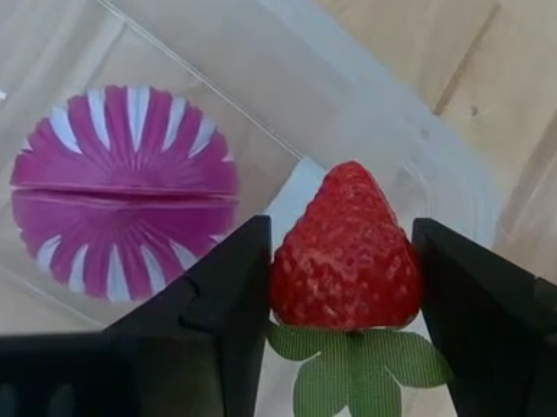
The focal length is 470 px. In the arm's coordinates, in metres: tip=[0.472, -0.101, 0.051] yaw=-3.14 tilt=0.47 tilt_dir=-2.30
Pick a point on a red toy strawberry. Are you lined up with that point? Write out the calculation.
Red toy strawberry: at (345, 251)
Going straight down, the gripper lands at: (350, 243)
Error right in the picture ≈ -0.009 m
Error up in the picture ≈ 0.002 m
Picture right, in the arm's axes = (cos(yaw), sin(yaw)) = (cos(-3.14), sin(-3.14)) = (-1.000, -0.002)
Picture up, in the arm's axes = (-sin(yaw), cos(yaw)) = (0.002, -1.000)
Move = error right × picture right + error up × picture up = -0.009 × (-1.000, -0.002) + 0.002 × (0.002, -1.000) = (0.009, -0.002) m
New position = tip + move = (0.472, -0.101) + (0.009, -0.002) = (0.481, -0.103) m
Length of the move = √(0.009² + (-0.002)²) = 0.009 m
Lined up (within 0.02 m)? 0.009 < 0.02, so yes
